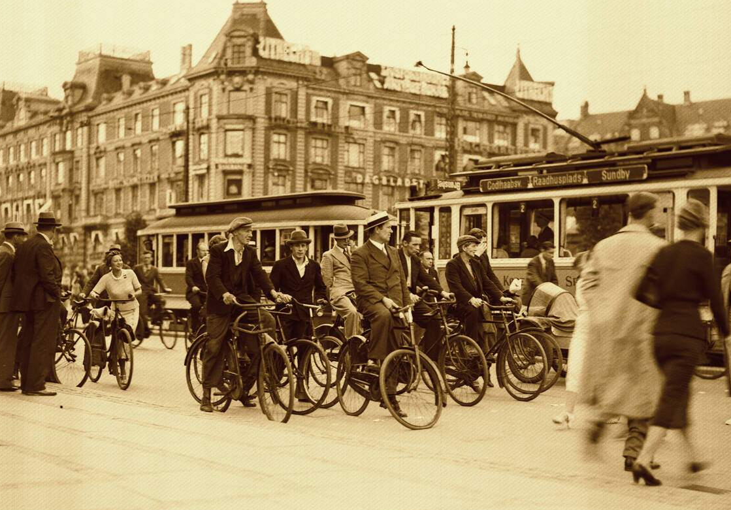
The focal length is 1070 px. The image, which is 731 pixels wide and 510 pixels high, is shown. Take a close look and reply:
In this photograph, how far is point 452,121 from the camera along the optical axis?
33.9 meters

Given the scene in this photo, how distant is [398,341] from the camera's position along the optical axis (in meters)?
9.90

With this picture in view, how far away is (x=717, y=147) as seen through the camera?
52.0 ft

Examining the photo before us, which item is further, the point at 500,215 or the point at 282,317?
the point at 500,215

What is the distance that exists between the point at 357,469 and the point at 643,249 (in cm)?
243

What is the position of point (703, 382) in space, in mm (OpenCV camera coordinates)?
(4633, 1748, 14754)

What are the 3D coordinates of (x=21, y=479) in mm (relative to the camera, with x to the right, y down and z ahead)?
(-1951, 1276, 6022)

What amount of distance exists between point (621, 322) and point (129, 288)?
886 centimetres

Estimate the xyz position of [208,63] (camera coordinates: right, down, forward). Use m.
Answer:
(-8.86, -10.81, 60.28)

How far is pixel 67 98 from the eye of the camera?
244 inches

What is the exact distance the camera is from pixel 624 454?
7.25 metres

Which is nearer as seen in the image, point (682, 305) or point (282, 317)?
point (682, 305)

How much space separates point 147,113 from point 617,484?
57.1m

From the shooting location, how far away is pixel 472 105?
70.7 m

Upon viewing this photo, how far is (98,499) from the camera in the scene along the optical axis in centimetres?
561

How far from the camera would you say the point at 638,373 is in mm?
7081

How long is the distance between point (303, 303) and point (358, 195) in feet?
48.4

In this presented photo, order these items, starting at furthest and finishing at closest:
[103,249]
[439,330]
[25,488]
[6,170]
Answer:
[103,249] > [439,330] > [6,170] > [25,488]

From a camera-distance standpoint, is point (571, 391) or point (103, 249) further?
point (103, 249)

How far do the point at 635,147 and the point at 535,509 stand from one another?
38.6 ft

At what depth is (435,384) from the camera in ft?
31.1

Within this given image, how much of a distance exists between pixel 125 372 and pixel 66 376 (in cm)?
100

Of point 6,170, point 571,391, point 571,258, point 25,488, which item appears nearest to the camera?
point 25,488
